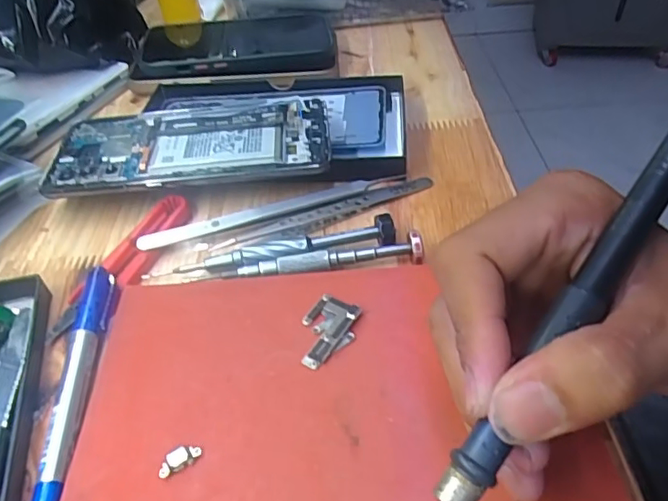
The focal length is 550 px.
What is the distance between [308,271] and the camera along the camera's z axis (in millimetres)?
273

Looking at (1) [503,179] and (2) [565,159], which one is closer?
(1) [503,179]

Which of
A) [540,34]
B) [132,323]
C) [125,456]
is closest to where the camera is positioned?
[125,456]

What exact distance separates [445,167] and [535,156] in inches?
57.91

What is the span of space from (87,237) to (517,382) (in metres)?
0.251

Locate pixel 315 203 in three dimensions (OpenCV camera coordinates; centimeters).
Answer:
(-1.0, -2.6, 30.8)

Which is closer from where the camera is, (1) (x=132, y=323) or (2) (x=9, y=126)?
(1) (x=132, y=323)

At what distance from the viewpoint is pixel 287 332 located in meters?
0.244

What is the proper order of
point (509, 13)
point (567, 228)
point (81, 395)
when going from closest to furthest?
point (567, 228) → point (81, 395) → point (509, 13)

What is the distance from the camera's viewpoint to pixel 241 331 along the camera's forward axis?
0.804 ft

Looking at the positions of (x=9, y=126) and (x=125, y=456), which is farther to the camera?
(x=9, y=126)

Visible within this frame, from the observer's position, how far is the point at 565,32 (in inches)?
60.99

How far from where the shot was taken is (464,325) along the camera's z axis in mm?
158

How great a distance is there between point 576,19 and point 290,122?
1460 mm

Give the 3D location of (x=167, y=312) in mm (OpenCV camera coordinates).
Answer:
(-78, 29, 257)

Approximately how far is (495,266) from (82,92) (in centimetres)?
35.0

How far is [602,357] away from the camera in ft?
0.455

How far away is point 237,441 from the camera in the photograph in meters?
0.209

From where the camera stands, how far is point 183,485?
198 mm

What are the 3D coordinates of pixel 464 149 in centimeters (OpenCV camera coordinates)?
(8.2, -6.3, 34.7)

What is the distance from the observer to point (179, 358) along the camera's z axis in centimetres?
23.8

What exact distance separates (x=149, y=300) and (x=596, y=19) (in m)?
1.614

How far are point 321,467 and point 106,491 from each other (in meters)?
0.077
